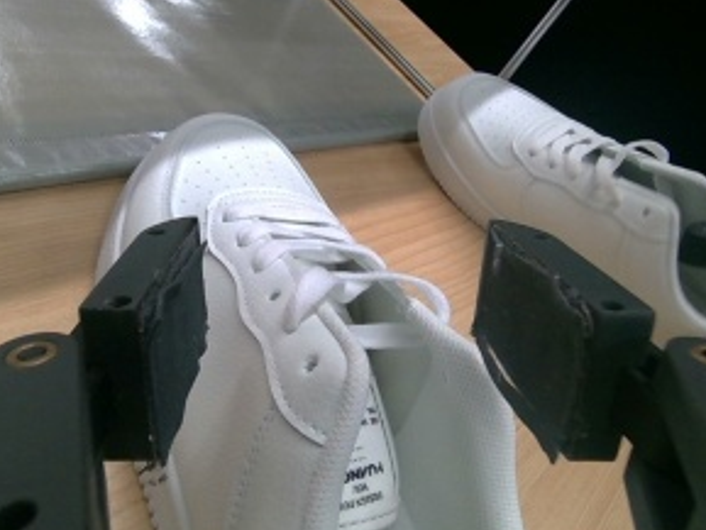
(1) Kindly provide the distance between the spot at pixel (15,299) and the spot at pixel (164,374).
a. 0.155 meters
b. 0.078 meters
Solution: a
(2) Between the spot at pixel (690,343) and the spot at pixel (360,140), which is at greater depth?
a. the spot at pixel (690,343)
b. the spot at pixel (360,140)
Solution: b
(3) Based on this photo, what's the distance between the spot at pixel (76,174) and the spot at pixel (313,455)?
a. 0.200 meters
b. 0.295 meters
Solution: a
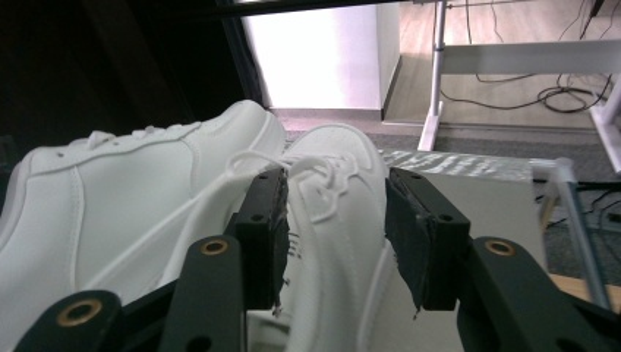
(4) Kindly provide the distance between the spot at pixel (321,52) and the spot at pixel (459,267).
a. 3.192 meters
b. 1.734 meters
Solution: b
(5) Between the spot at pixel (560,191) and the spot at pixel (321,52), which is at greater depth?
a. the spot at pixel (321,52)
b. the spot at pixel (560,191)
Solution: a
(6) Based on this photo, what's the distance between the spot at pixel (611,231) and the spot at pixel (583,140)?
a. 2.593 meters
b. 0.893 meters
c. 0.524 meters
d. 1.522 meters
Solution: c
